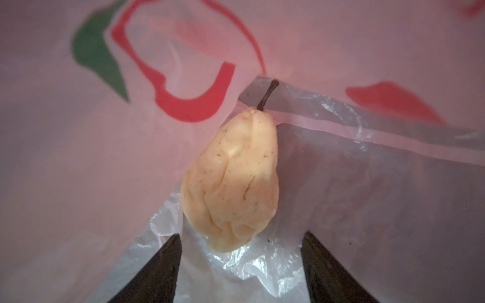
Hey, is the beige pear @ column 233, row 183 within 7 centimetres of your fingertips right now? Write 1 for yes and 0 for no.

1

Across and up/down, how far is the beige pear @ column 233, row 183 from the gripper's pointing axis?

0.2 centimetres to the left / 2.4 centimetres up

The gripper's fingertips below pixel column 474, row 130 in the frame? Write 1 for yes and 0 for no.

1

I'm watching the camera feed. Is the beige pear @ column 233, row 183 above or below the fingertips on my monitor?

above

